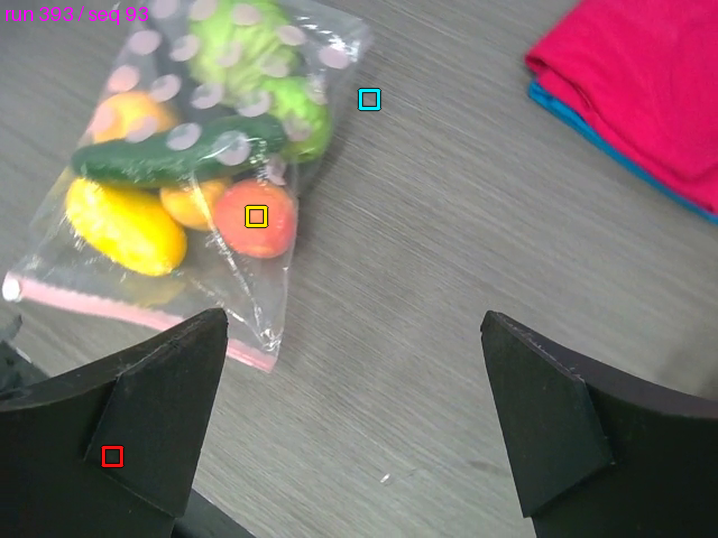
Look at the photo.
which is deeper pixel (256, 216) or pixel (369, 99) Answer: pixel (369, 99)
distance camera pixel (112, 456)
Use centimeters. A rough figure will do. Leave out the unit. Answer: 8
